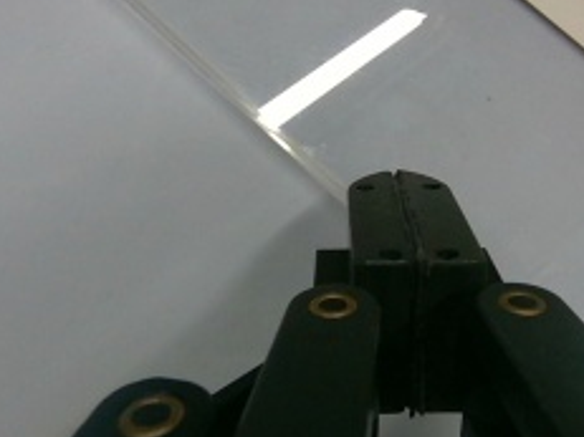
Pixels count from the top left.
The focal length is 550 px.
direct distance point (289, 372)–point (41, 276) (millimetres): 116
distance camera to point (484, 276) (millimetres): 84
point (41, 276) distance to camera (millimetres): 161
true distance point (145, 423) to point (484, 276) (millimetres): 53
